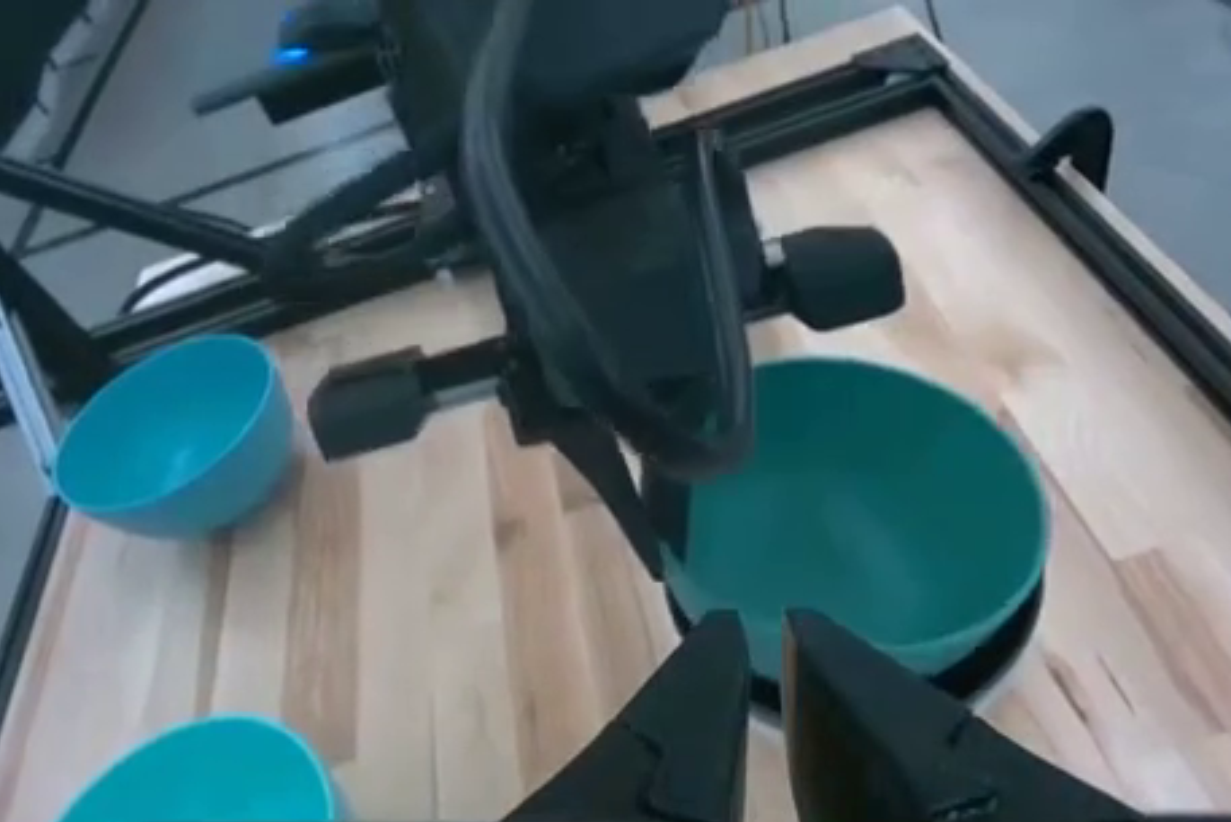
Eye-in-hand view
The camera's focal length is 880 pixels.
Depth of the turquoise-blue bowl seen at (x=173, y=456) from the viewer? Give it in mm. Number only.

603

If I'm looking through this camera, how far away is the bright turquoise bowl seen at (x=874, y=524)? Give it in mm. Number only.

375

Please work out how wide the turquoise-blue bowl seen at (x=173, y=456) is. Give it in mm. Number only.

149

